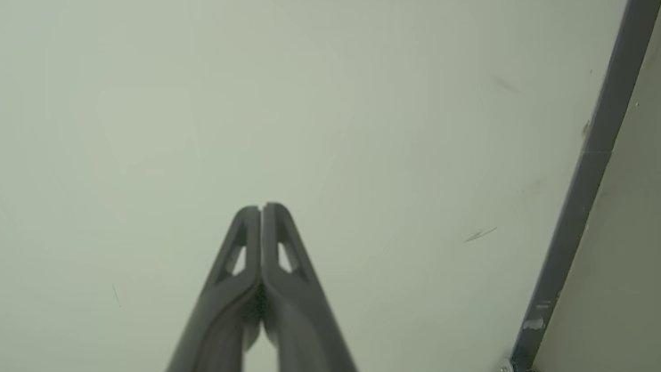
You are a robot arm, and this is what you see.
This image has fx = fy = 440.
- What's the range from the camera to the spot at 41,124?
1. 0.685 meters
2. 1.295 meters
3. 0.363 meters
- 1. 0.685 meters
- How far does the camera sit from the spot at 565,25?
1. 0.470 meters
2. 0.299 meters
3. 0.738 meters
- 3. 0.738 meters
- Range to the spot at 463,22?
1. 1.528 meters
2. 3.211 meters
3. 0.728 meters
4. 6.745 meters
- 3. 0.728 meters
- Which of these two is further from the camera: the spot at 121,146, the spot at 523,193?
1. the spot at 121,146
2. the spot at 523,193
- 2. the spot at 523,193
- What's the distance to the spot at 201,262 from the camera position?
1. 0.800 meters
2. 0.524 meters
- 1. 0.800 meters
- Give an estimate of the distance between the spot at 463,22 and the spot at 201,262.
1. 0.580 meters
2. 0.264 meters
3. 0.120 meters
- 1. 0.580 meters
